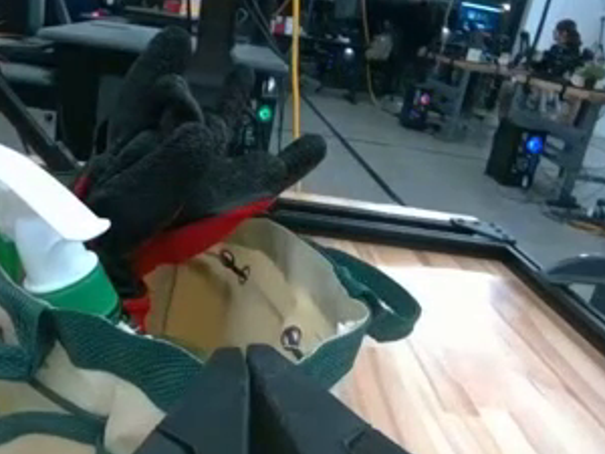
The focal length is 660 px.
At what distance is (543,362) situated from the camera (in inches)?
22.55

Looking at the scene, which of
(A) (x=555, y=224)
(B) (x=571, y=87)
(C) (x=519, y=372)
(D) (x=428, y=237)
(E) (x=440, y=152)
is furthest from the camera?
(E) (x=440, y=152)

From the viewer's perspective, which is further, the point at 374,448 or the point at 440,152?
the point at 440,152

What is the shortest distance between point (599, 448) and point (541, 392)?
64mm

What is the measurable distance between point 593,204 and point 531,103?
1.146 m

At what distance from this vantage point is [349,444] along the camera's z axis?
0.234 ft

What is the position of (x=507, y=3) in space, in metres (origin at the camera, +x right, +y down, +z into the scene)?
(1.619, -1.816, 5.792)

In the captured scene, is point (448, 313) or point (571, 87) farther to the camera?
point (571, 87)

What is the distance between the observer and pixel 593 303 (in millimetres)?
733

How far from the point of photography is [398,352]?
53.6cm

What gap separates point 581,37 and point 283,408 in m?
6.074

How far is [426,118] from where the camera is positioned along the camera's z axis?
21.131ft

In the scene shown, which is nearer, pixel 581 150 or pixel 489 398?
pixel 489 398

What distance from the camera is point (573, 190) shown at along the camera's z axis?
5.481 metres

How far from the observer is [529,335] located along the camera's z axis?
62.2cm

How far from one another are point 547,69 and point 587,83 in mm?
334

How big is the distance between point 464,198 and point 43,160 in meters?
4.553

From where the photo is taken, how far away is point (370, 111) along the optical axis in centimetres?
647.5

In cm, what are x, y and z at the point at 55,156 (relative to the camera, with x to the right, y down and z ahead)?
(-27.7, -8.0, 70.1)

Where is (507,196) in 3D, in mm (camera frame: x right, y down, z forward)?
(1512, -220, 5332)

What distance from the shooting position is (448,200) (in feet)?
16.009

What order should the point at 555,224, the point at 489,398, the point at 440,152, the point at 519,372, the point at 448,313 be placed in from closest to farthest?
the point at 489,398, the point at 519,372, the point at 448,313, the point at 555,224, the point at 440,152

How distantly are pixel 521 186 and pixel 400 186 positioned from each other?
1.219m
